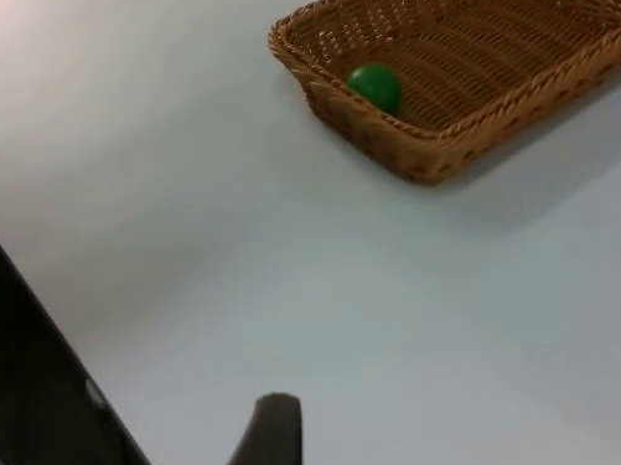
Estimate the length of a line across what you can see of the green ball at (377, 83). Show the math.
Actual size: about 3.8 cm
Opposite edges: (357, 69), (399, 99)
Size in the image = sqrt((399 - 357)^2 + (99 - 69)^2) = 52 px
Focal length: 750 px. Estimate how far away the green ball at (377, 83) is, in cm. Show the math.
Depth = focal length * actual size / size in the image = 750 * 3.8 / 52 = 54.8 cm
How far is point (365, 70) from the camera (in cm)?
55.4
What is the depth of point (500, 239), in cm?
50.5
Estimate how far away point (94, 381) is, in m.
0.45
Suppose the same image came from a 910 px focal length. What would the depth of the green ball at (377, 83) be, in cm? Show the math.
Depth = focal length * actual size / size in the image = 910 * 3.8 / 52 = 66.5 cm
